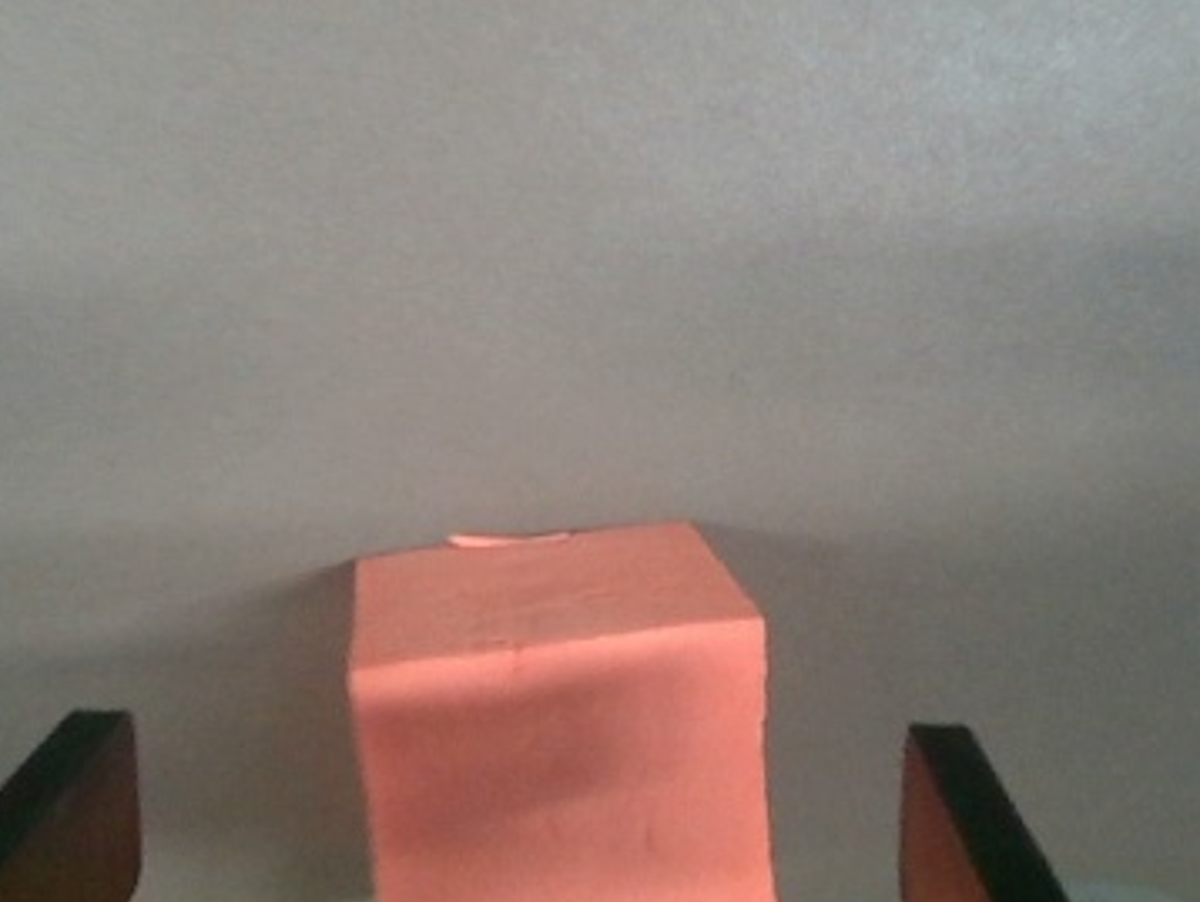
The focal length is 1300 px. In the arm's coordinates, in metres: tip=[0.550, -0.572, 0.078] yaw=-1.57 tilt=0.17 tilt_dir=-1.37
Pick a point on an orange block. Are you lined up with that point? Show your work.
Orange block: at (568, 776)
Going straight down, the gripper lands at: (508, 742)
Error right in the image ≈ 0.009 m
Error up in the image ≈ -0.006 m
Image right, in the arm's axes = (cos(yaw), sin(yaw)) = (cos(-1.57), sin(-1.57)) = (0.001, -1.000)
Image up, in the arm's axes = (-sin(yaw), cos(yaw)) = (1.000, 0.001)
Move = error right × image right + error up × image up = 0.009 × (0.001, -1.000) + (-0.006) × (1.000, 0.001) = (-0.006, -0.009) m
New position = tip + move = (0.550, -0.572) + (-0.006, -0.009) = (0.544, -0.581) m
Distance to move = √((-0.006)² + (-0.009)²) = 0.011 m
Lined up (within 0.02 m)? 0.011 < 0.02, so yes
